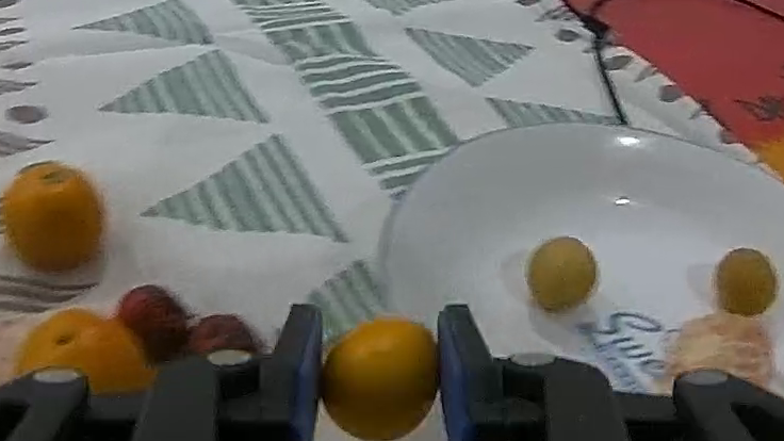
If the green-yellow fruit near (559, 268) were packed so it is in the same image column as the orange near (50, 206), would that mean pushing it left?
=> Yes
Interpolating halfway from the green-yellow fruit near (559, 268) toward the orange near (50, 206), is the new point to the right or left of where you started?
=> Left
